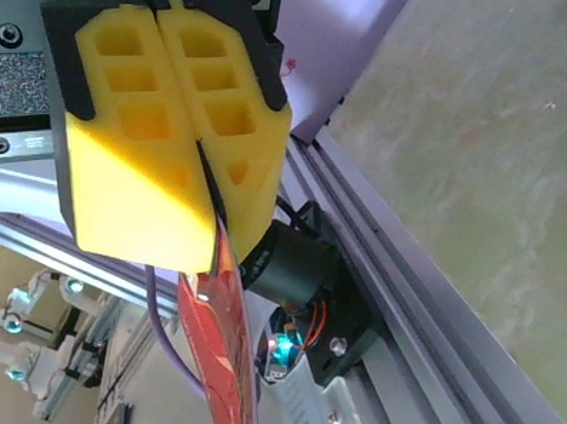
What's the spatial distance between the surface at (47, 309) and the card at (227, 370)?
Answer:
352.1 centimeters
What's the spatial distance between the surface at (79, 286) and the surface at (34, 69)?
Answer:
112.6 centimeters
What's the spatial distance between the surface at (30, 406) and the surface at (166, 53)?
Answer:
353.5 centimeters
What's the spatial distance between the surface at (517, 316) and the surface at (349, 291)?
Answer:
14.8 centimeters
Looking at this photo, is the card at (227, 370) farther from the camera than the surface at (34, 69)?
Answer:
no
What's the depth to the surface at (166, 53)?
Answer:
13.0 centimeters
